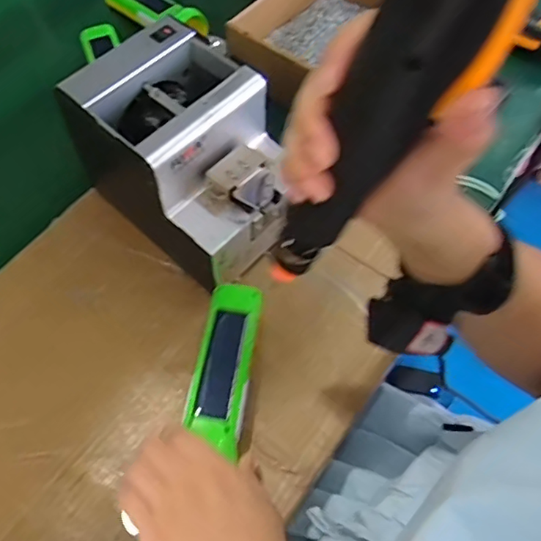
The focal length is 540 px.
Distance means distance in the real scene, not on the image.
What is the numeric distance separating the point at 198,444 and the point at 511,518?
0.194 metres

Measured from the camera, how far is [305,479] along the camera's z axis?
42.0 cm

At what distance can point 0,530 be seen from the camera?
15.34 inches

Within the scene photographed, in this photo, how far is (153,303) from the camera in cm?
48.0

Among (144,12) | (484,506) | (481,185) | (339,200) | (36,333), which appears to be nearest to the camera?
(484,506)

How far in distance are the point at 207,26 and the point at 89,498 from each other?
0.518m

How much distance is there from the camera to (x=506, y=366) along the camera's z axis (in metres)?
0.405

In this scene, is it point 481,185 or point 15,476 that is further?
point 481,185

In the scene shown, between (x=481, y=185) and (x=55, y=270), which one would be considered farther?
(x=481, y=185)

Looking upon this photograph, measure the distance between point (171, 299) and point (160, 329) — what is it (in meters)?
0.030

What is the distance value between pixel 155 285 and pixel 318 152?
287 millimetres

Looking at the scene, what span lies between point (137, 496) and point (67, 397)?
13.6 cm

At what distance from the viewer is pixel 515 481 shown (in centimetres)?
25.3

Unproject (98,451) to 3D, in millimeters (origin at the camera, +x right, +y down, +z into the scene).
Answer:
(-138, 143, 421)

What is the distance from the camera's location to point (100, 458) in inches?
16.35

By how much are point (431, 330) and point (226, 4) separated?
38.29 inches

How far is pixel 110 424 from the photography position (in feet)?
1.420

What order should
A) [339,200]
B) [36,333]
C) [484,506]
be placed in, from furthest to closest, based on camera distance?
1. [36,333]
2. [339,200]
3. [484,506]

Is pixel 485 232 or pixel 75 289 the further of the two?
pixel 75 289

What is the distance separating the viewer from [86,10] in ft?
3.524

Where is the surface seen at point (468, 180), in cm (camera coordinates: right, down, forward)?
(19.4, -9.0, 55.0)

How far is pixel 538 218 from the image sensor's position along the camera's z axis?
4.574ft

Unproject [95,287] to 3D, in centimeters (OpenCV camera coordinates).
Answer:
(-16.5, 1.6, 48.8)
